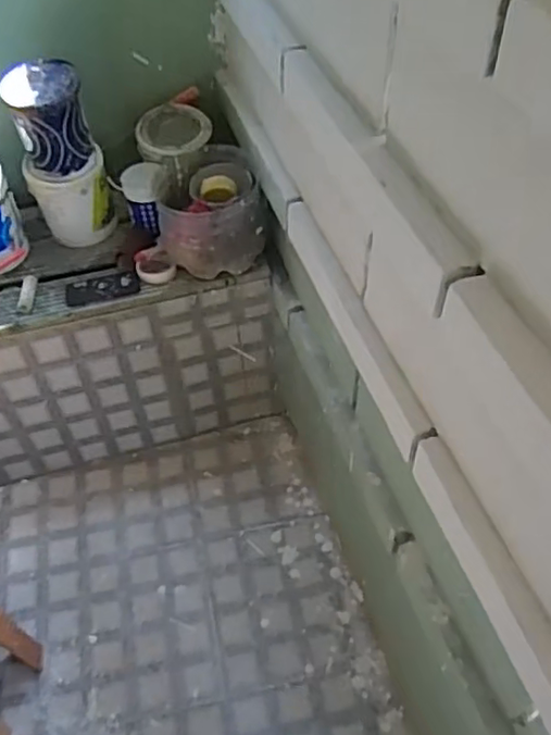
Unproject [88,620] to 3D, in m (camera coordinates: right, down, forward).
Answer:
(-0.449, 0.611, 1.592)

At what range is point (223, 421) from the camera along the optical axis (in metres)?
1.923

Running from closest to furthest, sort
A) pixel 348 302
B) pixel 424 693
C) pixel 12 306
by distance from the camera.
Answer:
pixel 348 302, pixel 424 693, pixel 12 306

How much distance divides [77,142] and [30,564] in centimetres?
102.8

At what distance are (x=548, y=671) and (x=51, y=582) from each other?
1293 millimetres

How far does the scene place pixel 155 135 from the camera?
1.634 meters

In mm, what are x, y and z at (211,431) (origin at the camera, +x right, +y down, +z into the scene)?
(-186, 189, 1945)

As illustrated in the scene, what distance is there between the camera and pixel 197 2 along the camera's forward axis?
1.574 m

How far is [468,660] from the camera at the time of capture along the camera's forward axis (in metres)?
0.978

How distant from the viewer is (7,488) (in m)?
1.845

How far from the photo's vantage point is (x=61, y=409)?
5.748 feet

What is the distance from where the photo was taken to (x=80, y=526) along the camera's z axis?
176.8cm

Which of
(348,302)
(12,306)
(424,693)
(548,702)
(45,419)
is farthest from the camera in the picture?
(45,419)

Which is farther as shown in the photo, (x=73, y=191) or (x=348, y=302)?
(x=73, y=191)

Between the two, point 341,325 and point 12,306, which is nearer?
point 341,325

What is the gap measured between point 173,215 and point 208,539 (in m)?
0.812

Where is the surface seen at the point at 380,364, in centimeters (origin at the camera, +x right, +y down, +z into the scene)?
(16.5, -0.2, 104.4)

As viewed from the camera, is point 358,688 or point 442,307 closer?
point 442,307

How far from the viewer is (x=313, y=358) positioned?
1.418m

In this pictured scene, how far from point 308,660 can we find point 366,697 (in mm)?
154

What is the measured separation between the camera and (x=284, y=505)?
5.881 feet

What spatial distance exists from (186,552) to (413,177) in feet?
3.891

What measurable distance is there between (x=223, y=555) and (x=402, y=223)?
112.3 centimetres
